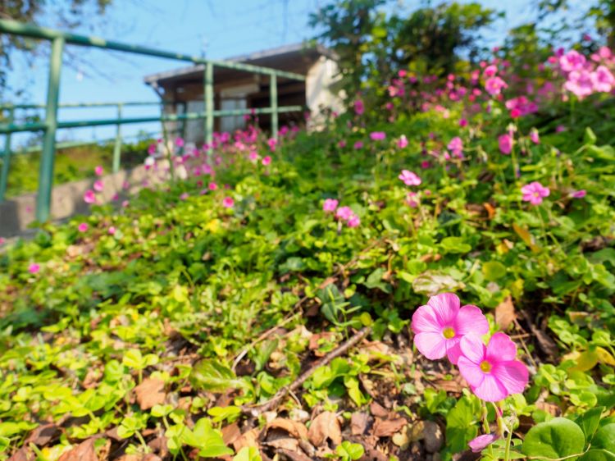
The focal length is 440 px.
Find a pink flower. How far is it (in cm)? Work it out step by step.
Position in the image: (445, 326)
Edge pixels: (414, 340), (480, 310)
Size in the image = sqrt((480 - 414)^2 + (340 - 310)^2) = 72 px
Real size ≈ 2.7 cm
Depth = focal length * real size / size in the image = 440 * 2.7 / 72 = 16.5 cm
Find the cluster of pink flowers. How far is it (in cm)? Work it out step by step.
Position in the image: (469, 347)
Edge pixels: (421, 306), (521, 391)
Size in the image = sqrt((521 - 421)^2 + (391 - 306)^2) = 131 px
Real size ≈ 4.7 cm
Depth = focal length * real size / size in the image = 440 * 4.7 / 131 = 15.8 cm
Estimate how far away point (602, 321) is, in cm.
24.5
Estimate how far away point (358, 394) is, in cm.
23.4
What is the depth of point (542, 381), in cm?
22.0
